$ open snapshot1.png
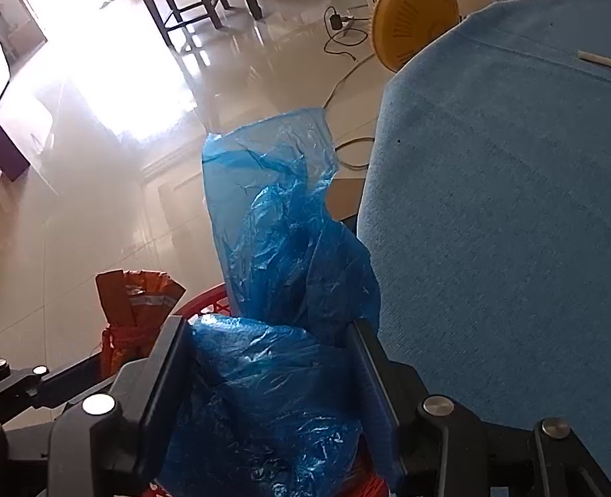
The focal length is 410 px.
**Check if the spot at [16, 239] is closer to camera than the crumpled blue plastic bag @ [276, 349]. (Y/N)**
N

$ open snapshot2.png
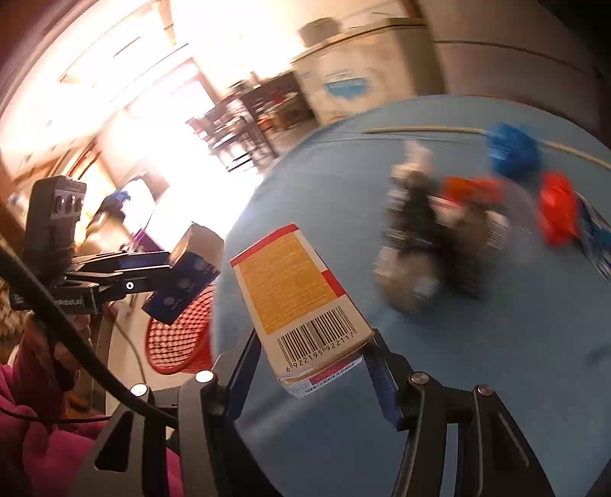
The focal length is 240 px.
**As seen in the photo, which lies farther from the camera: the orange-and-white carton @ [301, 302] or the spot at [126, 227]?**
The spot at [126, 227]

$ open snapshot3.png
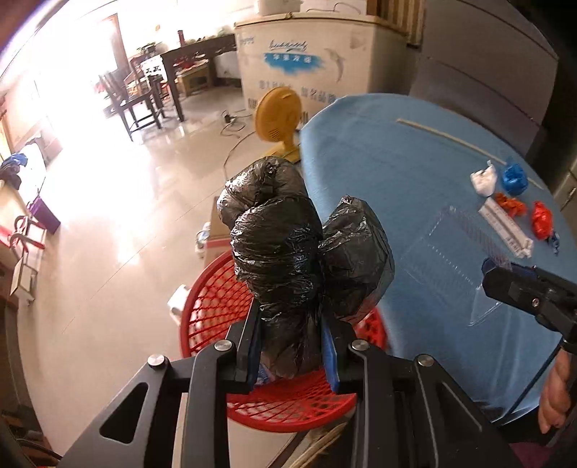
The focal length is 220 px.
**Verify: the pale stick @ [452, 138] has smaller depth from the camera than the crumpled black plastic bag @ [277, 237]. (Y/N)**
N

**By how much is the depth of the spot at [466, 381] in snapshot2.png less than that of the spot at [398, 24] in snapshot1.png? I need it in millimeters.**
882 millimeters

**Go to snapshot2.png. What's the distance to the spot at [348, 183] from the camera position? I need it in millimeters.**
Roughly 307 millimeters

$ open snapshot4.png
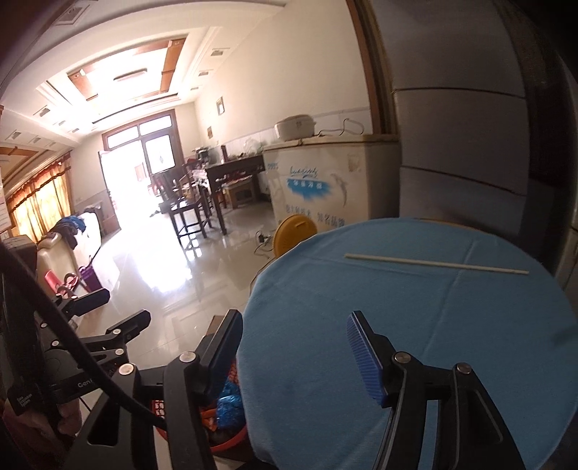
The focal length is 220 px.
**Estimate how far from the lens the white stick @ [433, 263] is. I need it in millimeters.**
Roughly 476 millimeters

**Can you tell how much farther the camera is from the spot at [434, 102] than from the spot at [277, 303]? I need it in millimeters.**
Roughly 75 millimeters

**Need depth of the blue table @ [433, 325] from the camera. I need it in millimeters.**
Roughly 324 millimeters

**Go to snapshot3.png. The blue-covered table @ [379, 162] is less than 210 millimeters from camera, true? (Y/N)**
N

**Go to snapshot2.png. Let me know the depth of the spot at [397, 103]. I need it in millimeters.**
Roughly 471 millimeters

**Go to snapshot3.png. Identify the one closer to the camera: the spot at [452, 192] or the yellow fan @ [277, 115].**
The spot at [452, 192]

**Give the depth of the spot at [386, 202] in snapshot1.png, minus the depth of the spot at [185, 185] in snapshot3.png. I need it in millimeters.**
-957 millimeters

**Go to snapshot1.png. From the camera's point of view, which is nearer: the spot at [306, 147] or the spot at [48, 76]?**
The spot at [306, 147]

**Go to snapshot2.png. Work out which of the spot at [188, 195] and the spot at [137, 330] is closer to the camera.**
The spot at [137, 330]

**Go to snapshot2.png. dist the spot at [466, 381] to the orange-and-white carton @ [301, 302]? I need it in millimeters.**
Roughly 126 millimeters

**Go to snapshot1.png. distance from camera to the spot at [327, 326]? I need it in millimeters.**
Roughly 124 millimeters

